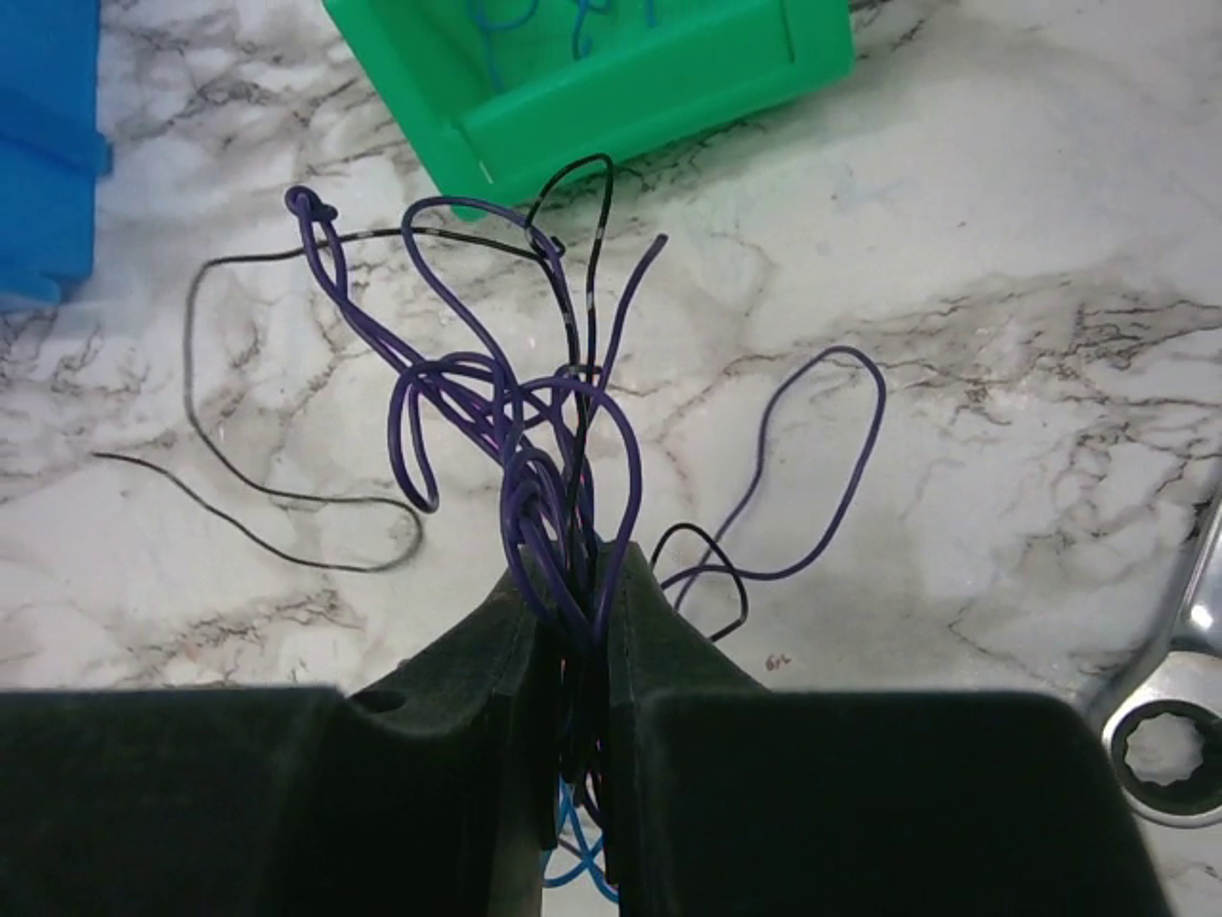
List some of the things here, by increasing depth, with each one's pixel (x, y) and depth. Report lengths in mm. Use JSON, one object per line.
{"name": "green plastic bin", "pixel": [495, 117], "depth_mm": 205}
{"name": "blue plastic bin", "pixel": [52, 151], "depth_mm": 278}

